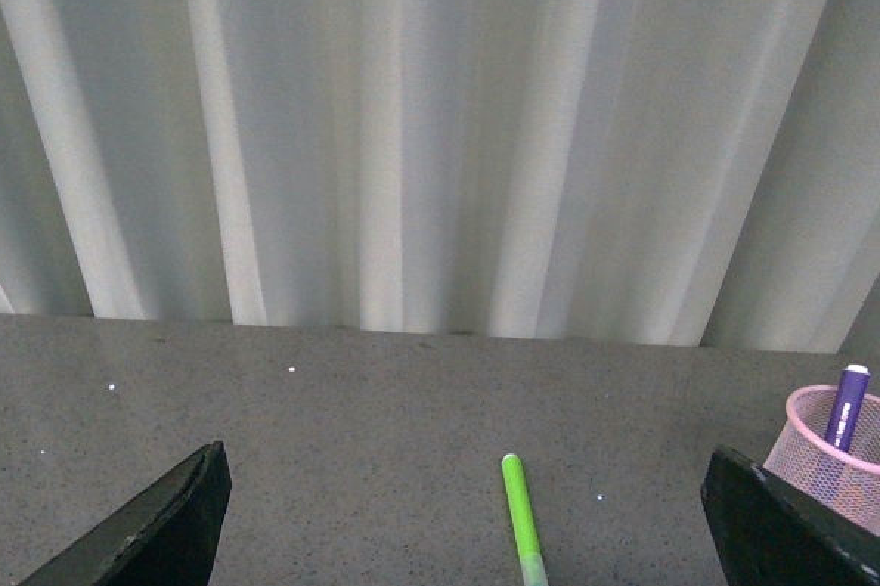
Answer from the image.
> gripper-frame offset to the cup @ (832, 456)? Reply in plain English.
Using the gripper's own axes, the move from the fingertips to the cup @ (832, 456) is 9.9 inches to the right, 6.6 inches down and 7.8 inches forward.
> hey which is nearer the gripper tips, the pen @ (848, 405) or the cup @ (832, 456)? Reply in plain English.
The cup is nearest.
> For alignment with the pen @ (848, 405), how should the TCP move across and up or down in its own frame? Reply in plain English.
Go 11.7 inches to the right and 6.6 inches down.
